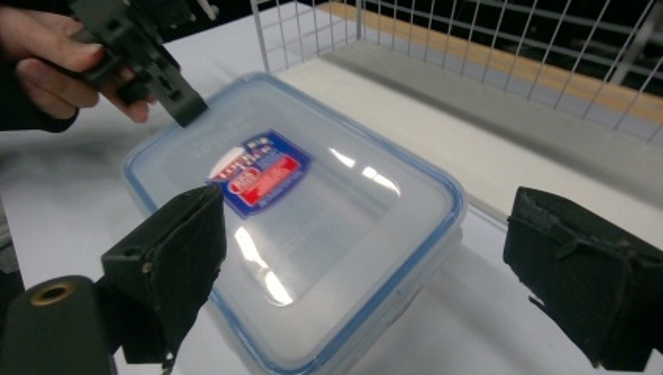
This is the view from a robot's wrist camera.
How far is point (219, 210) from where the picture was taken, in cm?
roughly 8.8cm
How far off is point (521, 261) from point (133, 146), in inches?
roughly 14.3in
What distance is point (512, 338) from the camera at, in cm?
roughly 19.4cm
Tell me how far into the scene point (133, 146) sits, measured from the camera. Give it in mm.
roughly 343mm
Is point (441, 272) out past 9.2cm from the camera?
yes
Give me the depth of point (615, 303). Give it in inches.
roughly 2.4in
